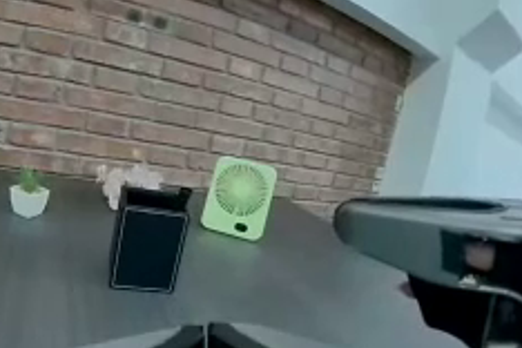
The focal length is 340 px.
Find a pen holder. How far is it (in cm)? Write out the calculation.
Pixel: (150, 230)
Edge pixels: (115, 236), (184, 241)
Span in pixels = √((184 − 115)² + (241 − 236)²) = 69 px
Real span ≈ 9.0 cm
Distance from the camera = focal length × real span / span in pixels = 340 × 9.0 / 69 = 44.3 cm
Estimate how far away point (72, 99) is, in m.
0.82
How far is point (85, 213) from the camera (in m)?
0.65
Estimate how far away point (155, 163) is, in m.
0.95
